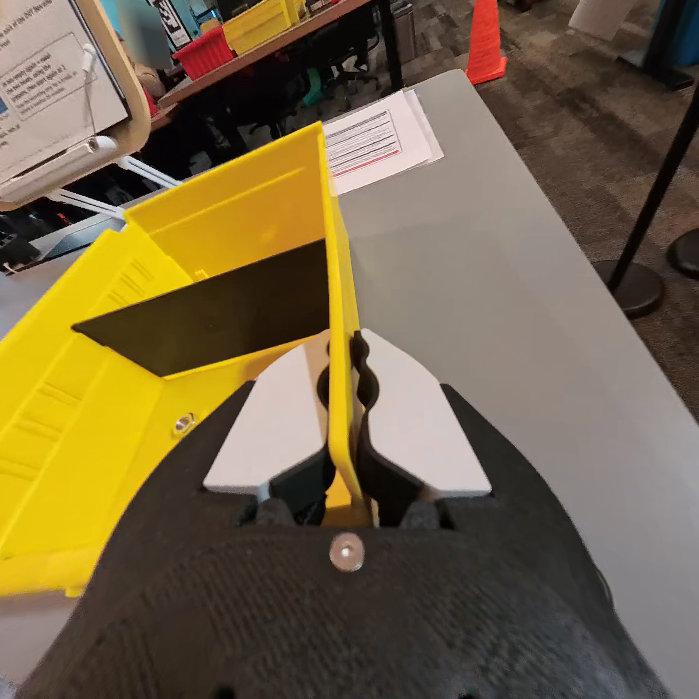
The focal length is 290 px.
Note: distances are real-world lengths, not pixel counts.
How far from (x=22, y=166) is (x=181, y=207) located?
0.312 meters

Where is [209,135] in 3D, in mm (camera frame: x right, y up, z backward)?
(-887, 1353, -1858)

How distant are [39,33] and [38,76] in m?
0.041

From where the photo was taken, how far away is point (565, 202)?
1217 millimetres

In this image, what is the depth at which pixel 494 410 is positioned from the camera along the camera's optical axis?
16.8 cm

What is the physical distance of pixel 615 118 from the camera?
1.426m

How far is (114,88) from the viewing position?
0.335m

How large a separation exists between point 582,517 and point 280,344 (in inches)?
8.29

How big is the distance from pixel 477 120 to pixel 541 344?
34.2 centimetres

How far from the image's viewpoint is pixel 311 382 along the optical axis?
95mm

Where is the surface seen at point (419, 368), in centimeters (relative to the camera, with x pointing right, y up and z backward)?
(2.5, -0.7, -10.3)

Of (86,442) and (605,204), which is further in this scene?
(605,204)

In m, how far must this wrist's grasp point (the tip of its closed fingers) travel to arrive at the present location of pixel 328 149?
0.460

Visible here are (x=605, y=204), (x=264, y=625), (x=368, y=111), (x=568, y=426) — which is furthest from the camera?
(x=605, y=204)

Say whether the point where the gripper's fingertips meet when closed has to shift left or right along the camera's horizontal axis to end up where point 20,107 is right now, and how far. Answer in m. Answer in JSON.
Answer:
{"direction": "left", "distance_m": 0.397}

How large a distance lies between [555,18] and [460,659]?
4015 mm

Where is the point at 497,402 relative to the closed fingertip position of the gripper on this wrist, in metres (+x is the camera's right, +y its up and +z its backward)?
(0.086, -0.038, -0.024)

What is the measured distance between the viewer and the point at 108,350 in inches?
8.98

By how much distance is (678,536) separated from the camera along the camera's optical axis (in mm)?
117

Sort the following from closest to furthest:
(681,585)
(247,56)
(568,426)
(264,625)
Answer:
(264,625) → (681,585) → (568,426) → (247,56)

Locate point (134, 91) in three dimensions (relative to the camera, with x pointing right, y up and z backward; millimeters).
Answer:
(-249, 298, -339)

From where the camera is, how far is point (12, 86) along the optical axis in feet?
1.130

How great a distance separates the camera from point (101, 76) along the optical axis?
1.081 ft

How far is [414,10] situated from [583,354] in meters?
6.515

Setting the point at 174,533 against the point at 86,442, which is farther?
the point at 86,442

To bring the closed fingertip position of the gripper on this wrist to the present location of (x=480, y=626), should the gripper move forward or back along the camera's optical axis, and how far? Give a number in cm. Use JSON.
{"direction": "back", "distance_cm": 10.3}

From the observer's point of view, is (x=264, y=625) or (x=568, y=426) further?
(x=568, y=426)
